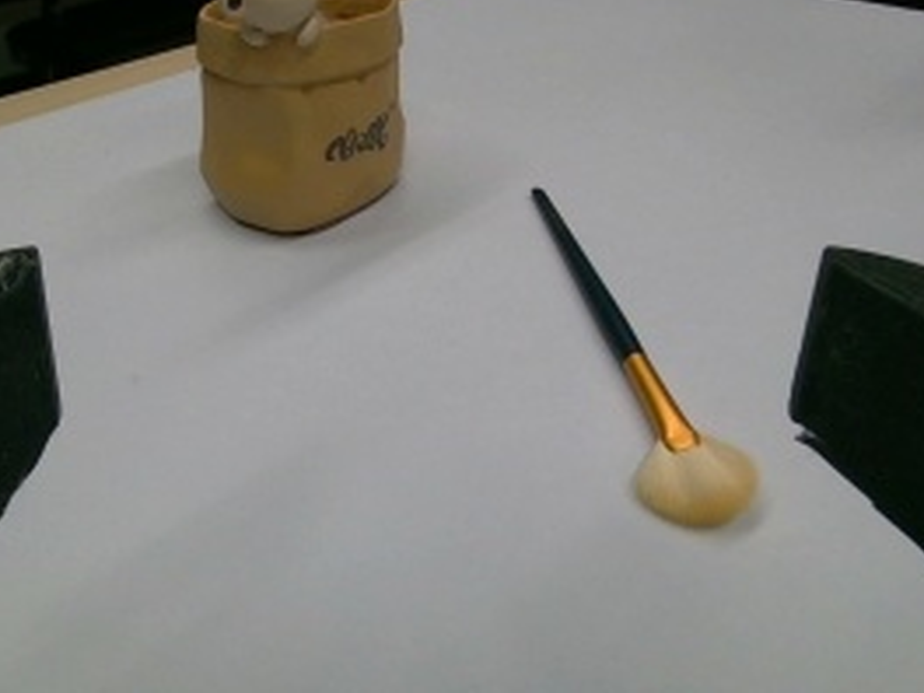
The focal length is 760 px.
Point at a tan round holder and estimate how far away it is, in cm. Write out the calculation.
Position in the image: (302, 106)
Edge pixels: (206, 109), (398, 103)
Span in the image = sqrt((398 - 206)^2 + (109 - 103)^2) = 192 px
Physical span: about 7.3 cm
Distance from the camera = focal length * physical span / span in the image = 760 * 7.3 / 192 = 28.9 cm
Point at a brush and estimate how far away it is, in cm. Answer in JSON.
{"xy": [698, 474], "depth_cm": 18.4}
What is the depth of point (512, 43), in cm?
47.4
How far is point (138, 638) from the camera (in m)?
0.162
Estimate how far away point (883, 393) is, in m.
0.068
